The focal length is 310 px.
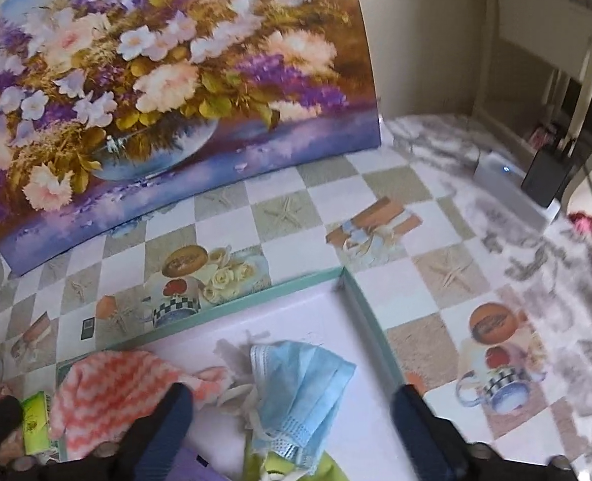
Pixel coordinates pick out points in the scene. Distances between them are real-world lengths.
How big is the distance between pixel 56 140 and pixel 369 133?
39.9cm

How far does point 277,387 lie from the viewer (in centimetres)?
19.3

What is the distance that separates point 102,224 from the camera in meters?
0.364

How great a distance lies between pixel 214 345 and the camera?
0.247m

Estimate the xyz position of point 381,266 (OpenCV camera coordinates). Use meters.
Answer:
(0.079, 0.022, 0.283)

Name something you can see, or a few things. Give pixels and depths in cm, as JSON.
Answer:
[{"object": "tabletop", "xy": [452, 269], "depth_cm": 27.2}, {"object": "teal-rimmed tray", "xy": [366, 310], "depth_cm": 22.9}]

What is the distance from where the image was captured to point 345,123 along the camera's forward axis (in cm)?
37.5

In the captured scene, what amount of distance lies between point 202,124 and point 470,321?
1.142ft

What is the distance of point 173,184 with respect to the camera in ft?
1.205

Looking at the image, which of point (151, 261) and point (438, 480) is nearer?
point (438, 480)

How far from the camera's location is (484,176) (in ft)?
1.095

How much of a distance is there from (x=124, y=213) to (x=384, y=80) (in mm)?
420

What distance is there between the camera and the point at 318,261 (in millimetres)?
293

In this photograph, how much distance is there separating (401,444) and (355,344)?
0.088 metres

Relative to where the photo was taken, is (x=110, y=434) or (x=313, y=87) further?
(x=313, y=87)

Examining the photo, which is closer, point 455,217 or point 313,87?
point 455,217

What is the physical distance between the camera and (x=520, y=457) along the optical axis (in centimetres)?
15.3

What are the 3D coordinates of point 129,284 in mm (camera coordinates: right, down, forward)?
(-184, 42, 306)
